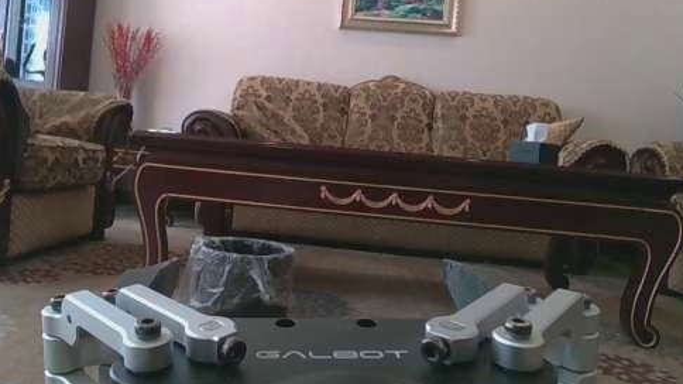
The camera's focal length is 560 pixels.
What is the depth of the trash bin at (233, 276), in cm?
121.8
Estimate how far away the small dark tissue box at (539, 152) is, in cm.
190.2
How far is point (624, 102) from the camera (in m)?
3.544
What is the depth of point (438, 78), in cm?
372.2
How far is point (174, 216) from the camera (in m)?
3.067
